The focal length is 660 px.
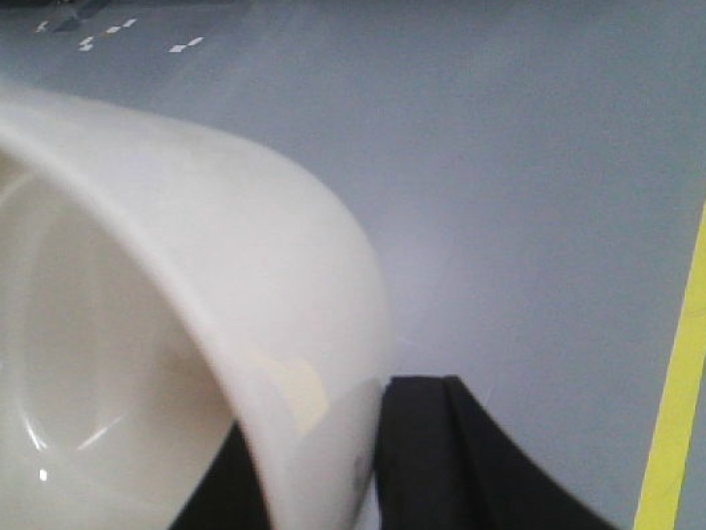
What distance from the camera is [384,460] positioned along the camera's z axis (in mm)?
100

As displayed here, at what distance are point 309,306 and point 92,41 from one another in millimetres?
3160

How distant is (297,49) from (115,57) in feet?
2.90

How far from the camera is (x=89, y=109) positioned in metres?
0.11

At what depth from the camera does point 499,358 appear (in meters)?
1.27

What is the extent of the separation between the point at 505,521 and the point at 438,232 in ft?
4.83

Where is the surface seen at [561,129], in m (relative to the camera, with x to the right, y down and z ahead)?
(0.523, -0.340, 1.645)

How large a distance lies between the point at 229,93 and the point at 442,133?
85.4 centimetres

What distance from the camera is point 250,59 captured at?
2361mm

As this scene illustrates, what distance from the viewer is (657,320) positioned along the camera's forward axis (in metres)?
1.23

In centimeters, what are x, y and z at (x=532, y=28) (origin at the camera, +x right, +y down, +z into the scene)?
(54.3, -71.7, 198.1)

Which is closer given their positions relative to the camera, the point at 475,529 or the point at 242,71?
the point at 475,529

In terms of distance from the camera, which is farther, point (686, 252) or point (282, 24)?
point (282, 24)

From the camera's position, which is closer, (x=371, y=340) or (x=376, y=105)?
(x=371, y=340)

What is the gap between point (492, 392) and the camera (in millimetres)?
1229

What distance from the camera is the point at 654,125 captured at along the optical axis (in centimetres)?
156.1

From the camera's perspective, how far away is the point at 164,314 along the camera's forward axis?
0.16 meters

